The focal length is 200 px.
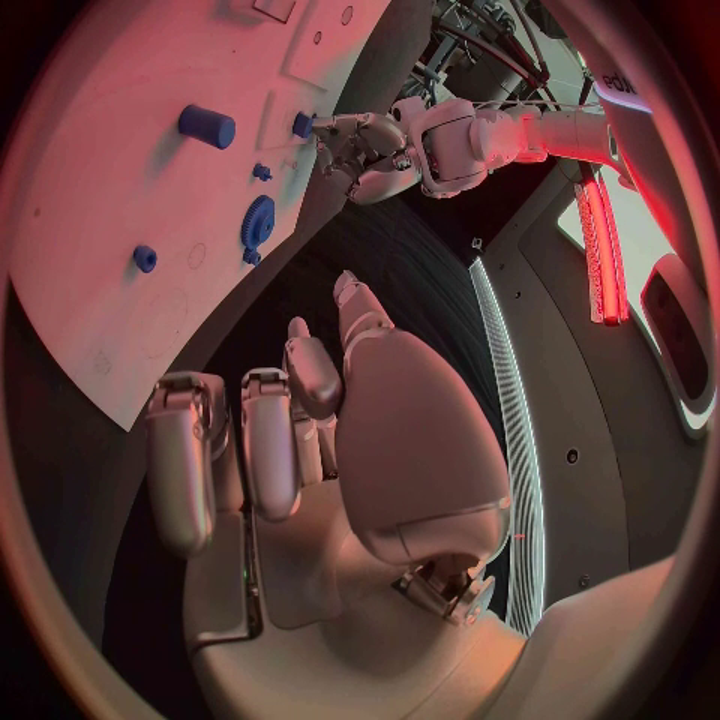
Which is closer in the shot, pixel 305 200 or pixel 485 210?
pixel 305 200

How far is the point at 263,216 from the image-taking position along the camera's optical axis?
0.22 meters

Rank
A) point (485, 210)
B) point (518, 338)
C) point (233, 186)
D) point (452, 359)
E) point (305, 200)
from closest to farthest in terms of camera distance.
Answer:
point (233, 186) < point (305, 200) < point (452, 359) < point (518, 338) < point (485, 210)

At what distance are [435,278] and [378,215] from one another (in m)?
0.65

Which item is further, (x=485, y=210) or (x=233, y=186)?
(x=485, y=210)

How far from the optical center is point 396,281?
4.024 ft

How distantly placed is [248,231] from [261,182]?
0.172 feet

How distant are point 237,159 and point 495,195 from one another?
116.08 inches

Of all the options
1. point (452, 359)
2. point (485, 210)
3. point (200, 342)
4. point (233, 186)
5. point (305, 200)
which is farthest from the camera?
point (485, 210)

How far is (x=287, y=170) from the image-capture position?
23.0 centimetres

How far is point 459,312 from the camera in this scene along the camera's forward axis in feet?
5.43

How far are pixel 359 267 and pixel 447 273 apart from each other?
1290 millimetres

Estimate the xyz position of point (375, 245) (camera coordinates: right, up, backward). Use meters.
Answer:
(0.145, 0.606, -1.262)

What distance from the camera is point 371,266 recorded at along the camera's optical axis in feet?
3.71

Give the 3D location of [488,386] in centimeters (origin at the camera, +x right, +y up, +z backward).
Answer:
(110.8, -18.1, -144.9)

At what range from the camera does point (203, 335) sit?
0.791 ft

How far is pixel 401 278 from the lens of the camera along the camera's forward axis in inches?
50.21

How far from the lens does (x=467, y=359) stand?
138.6 cm

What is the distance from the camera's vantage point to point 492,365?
169.4 centimetres

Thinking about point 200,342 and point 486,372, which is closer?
point 200,342

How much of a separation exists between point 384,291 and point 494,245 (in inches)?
85.84

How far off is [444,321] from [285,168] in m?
1.40

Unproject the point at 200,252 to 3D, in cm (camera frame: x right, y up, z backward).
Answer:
(-15.7, 8.7, -16.0)
